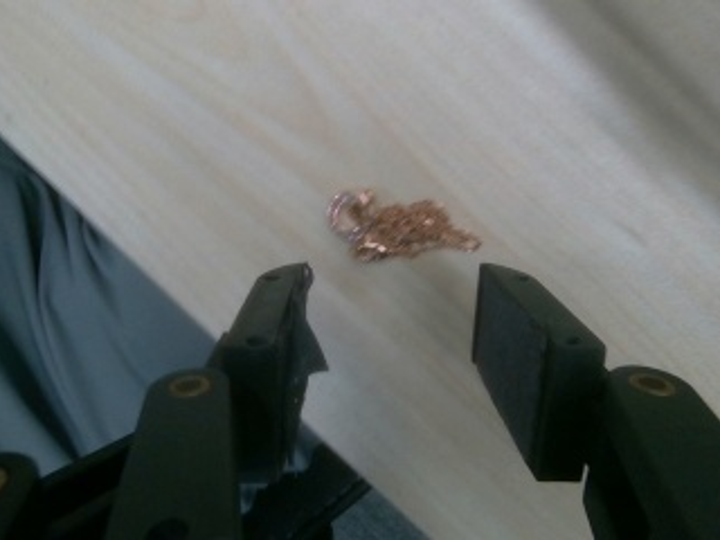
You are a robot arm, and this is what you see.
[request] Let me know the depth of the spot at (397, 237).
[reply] 124 mm
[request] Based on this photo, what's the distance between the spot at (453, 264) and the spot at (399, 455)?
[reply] 57 mm
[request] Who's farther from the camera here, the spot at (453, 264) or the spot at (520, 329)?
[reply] The spot at (453, 264)
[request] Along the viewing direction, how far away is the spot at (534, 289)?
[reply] 85 mm
